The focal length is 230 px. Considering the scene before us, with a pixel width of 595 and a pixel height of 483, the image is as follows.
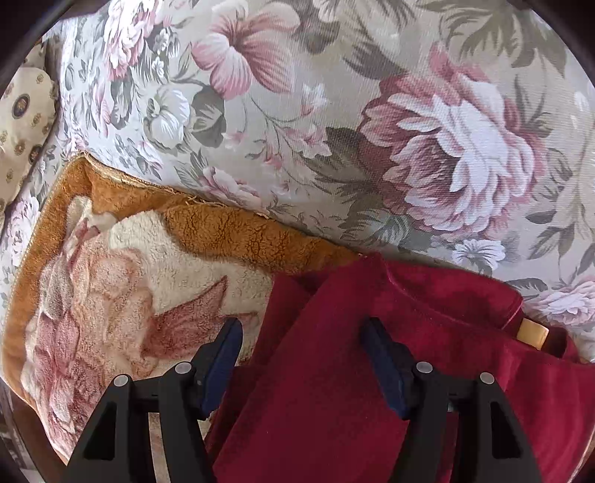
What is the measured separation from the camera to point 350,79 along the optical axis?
0.224ft

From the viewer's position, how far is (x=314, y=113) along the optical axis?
8.6 centimetres

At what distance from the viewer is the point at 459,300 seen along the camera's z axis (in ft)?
0.35

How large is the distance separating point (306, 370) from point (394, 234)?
0.284 ft

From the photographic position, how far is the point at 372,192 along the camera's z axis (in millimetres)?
106

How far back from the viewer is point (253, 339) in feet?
0.46

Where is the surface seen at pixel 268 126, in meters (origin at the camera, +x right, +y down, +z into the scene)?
(-0.016, -0.070, 0.101)

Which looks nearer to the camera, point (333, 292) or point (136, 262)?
point (333, 292)

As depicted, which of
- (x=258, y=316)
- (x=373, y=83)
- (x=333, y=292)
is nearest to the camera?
(x=373, y=83)

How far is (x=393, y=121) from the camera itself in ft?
0.24

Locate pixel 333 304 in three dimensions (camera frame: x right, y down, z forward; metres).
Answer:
(0.016, 0.020, 0.107)

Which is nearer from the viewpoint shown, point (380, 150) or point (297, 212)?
point (380, 150)

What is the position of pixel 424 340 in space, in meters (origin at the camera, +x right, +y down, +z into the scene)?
(0.067, 0.041, 0.105)

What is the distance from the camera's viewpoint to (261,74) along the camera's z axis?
8.0cm

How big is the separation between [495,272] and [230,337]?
0.497 ft

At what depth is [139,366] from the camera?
13.4cm

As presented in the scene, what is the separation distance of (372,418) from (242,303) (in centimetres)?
10.7

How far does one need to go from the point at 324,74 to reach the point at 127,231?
0.20 metres

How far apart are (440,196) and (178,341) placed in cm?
18.1

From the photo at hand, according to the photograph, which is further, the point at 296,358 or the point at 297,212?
the point at 297,212

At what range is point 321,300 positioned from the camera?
108 mm

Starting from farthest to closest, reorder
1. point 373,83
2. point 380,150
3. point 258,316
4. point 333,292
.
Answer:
1. point 258,316
2. point 333,292
3. point 380,150
4. point 373,83

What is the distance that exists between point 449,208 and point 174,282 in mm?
185
